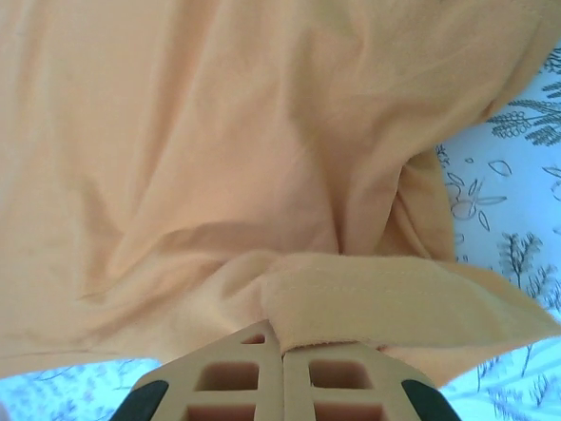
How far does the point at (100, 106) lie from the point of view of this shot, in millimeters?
266
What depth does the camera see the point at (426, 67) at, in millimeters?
150
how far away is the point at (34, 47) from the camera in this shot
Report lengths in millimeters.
291
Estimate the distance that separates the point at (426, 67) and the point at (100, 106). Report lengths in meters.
0.222
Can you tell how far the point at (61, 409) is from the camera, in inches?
14.6
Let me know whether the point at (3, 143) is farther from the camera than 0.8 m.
no
